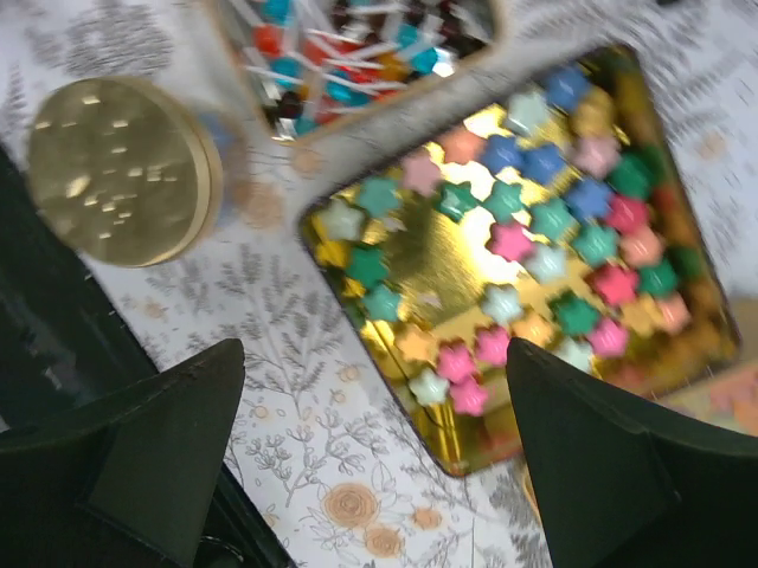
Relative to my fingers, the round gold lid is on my left.
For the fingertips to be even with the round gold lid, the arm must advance 8.6 centimetres.
